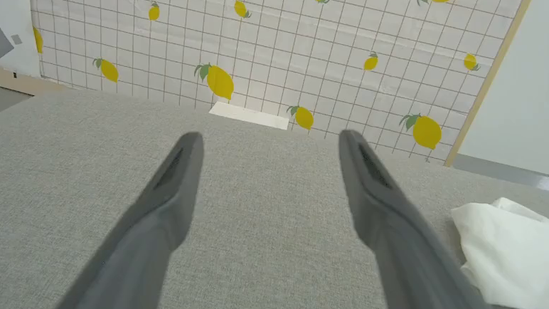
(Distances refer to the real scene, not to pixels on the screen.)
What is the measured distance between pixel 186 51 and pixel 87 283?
3.154 feet

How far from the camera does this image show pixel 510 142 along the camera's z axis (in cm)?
115.8

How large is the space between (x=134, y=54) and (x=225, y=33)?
0.284 meters

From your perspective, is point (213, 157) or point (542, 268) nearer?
point (542, 268)

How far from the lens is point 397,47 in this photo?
0.872 meters

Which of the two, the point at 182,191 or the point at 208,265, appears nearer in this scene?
the point at 182,191

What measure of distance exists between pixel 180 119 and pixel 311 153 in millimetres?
175

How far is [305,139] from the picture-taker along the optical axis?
18.80 inches

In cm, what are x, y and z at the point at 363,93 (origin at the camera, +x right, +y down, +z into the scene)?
(23.9, -16.8, 94.7)

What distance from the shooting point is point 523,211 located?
1.110ft

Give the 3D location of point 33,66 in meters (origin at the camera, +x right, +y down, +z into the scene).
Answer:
(-0.763, -0.277, 1.031)

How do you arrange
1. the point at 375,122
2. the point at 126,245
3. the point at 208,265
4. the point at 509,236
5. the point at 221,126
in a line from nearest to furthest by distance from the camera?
1. the point at 126,245
2. the point at 208,265
3. the point at 509,236
4. the point at 221,126
5. the point at 375,122

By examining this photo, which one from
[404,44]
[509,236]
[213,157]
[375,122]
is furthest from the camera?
[375,122]

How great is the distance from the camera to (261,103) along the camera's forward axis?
1001 mm

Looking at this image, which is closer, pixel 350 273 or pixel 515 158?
pixel 350 273

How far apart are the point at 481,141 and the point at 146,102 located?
1100mm

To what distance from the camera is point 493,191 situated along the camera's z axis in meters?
0.449

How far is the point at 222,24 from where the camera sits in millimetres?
894

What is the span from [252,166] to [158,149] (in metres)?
0.104

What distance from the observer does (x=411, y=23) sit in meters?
0.841

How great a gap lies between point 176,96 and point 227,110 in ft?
0.544

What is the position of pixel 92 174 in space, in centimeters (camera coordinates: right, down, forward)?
(-17.3, 1.9, 32.3)

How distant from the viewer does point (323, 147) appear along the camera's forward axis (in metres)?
0.465
